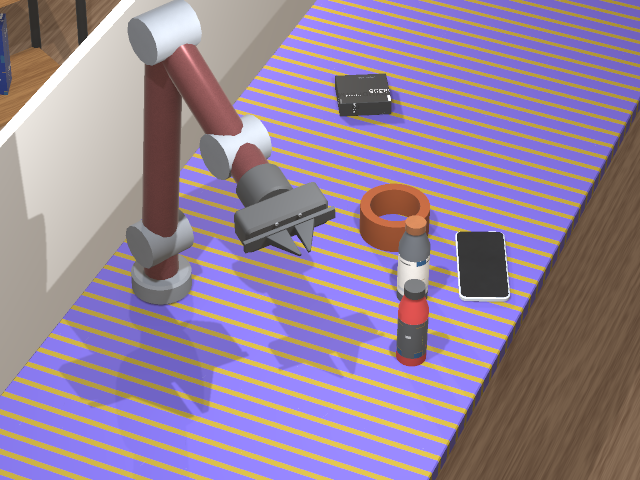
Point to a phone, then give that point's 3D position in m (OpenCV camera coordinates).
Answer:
(482, 266), at (0.242, 0.040, 3.241)

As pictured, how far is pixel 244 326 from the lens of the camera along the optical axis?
3.144 meters

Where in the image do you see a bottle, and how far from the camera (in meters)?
[412, 324], 3.032 meters

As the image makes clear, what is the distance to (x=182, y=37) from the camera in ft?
9.416

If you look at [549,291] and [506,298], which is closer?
[506,298]

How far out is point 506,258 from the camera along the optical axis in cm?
325.8

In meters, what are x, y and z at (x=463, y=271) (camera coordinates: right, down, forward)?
(0.213, 0.047, 3.232)

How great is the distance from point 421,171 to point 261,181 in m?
0.603

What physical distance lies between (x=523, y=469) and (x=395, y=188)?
778 mm

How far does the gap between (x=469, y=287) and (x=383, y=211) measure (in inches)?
8.47

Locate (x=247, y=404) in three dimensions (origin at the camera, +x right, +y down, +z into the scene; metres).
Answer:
(-0.101, 0.229, 3.020)

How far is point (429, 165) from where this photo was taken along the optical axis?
11.293ft

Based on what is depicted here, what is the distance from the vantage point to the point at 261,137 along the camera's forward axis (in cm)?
294.7

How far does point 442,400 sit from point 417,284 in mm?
166

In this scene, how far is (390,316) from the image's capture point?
316.5 centimetres

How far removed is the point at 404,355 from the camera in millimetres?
3074

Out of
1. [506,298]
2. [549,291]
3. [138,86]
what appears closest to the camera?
[506,298]

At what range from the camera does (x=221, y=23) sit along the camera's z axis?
3.889 m

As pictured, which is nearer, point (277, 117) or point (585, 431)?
point (277, 117)
